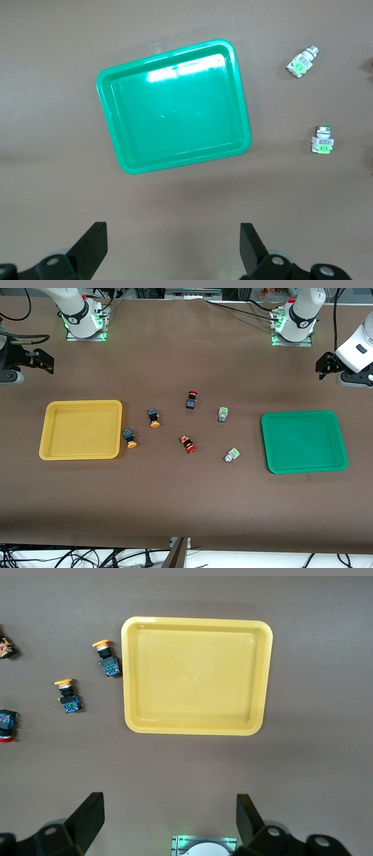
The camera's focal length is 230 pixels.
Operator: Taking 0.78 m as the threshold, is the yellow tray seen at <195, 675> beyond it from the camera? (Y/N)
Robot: N
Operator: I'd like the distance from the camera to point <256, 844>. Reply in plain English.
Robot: The camera is 0.095 m from point <256, 844>.
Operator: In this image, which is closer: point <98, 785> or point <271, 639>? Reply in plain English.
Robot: That's point <271, 639>.
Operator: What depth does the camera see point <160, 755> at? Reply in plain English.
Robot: That's 0.600 m.
